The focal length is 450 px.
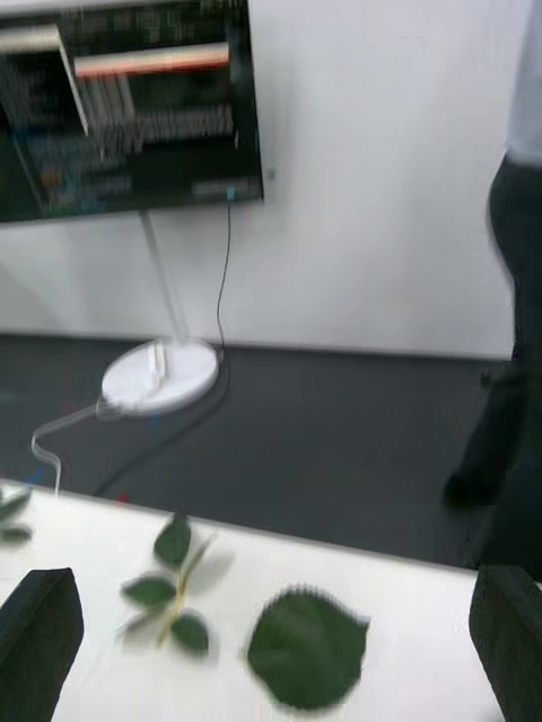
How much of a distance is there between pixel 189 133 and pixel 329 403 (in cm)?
112.5

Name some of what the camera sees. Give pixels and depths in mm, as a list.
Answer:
- monitor [125,103]: 1422 mm

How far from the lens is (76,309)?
2419 millimetres

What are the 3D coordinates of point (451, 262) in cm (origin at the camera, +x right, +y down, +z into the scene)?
(70.8, -38.3, 168.5)

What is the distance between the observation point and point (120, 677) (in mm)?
375

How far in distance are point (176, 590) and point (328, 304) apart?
1630mm

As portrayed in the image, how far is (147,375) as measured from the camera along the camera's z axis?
81.23 inches

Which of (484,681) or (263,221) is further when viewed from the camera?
(263,221)

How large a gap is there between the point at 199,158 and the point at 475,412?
137.5 cm

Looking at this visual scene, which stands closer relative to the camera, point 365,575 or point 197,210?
point 365,575

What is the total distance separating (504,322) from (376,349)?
1.731ft

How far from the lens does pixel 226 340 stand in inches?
87.46

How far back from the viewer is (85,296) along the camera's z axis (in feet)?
7.68

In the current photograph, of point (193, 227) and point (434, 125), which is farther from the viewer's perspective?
point (193, 227)

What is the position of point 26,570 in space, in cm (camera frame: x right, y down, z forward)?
(-25.8, 22.4, 47.4)

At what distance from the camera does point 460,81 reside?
1.36 metres

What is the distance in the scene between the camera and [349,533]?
133.5 centimetres

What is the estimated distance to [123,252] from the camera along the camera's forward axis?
83.07 inches
